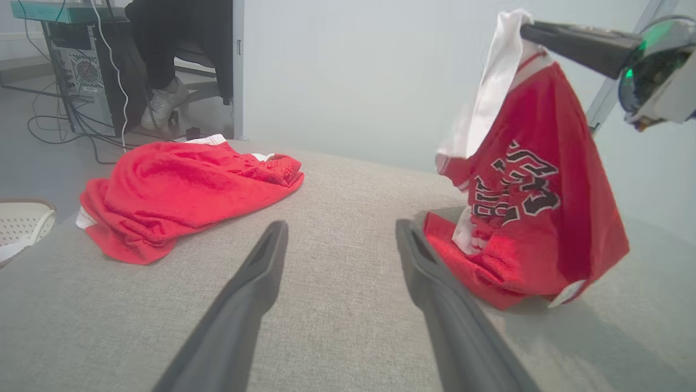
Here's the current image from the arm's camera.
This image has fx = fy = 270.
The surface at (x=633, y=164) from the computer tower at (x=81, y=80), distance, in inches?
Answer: 76.4in
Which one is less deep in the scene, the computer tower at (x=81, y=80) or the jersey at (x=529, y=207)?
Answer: the jersey
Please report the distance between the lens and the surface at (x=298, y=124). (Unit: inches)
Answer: 31.2in
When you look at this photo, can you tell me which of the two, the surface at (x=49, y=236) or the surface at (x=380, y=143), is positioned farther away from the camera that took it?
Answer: the surface at (x=380, y=143)
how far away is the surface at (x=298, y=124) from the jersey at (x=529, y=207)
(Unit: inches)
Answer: 26.0in
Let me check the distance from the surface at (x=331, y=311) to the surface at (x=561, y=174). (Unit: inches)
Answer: 8.9in
